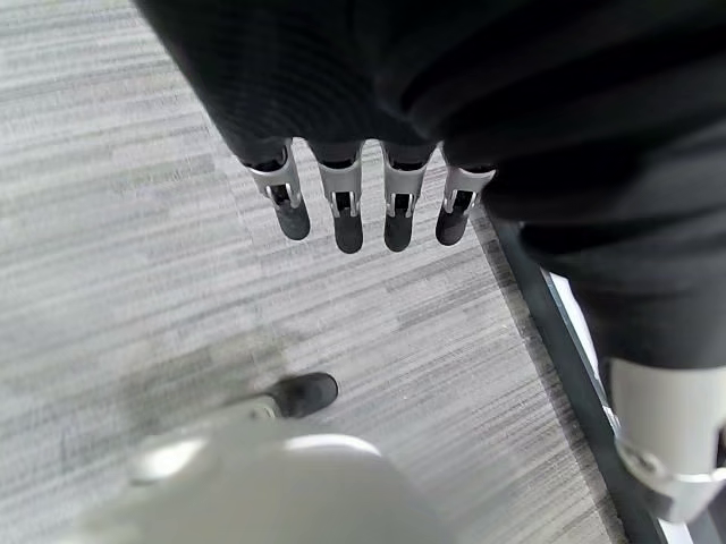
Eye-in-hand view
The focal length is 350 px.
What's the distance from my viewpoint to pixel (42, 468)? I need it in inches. 17.4 inches, roughly.
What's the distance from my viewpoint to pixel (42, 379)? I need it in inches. 18.2 inches, roughly.
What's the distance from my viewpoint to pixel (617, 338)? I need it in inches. 2.8 inches, roughly.
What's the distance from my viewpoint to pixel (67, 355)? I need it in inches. 18.6 inches, roughly.
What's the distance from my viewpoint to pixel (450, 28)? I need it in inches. 1.9 inches, roughly.
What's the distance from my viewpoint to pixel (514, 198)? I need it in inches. 2.7 inches, roughly.
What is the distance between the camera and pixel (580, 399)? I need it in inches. The depth is 23.9 inches.
